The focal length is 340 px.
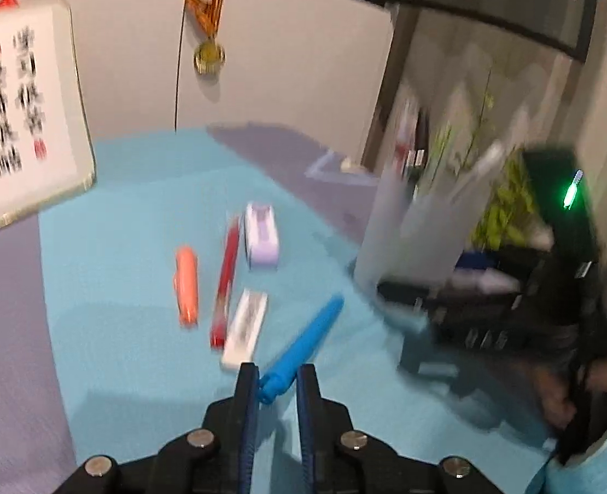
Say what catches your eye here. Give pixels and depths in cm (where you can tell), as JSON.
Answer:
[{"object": "worktop", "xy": [116, 288], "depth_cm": 20.3}, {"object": "blue pen", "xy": [307, 345]}]

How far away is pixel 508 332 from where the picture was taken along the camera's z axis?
0.444ft

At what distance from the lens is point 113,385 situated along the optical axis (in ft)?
0.477

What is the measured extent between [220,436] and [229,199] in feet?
0.900

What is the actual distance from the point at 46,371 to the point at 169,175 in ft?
0.843

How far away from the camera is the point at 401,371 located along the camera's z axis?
193 millimetres

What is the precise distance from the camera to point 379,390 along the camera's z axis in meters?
0.178

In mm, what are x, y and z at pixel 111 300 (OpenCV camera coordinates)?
(-126, 33, 193)

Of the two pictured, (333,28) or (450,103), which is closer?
(333,28)

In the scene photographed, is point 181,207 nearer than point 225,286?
No

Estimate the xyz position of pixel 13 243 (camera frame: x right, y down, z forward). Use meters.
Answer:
(-0.251, -0.013, 0.212)

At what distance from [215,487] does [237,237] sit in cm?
22.2

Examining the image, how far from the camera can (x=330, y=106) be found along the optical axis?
81.2 centimetres

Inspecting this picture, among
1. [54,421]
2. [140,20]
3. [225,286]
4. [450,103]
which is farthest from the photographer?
[450,103]

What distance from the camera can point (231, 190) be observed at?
0.340 metres

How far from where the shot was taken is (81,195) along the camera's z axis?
289 mm

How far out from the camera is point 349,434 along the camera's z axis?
0.077m

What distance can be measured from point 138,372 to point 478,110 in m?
0.857
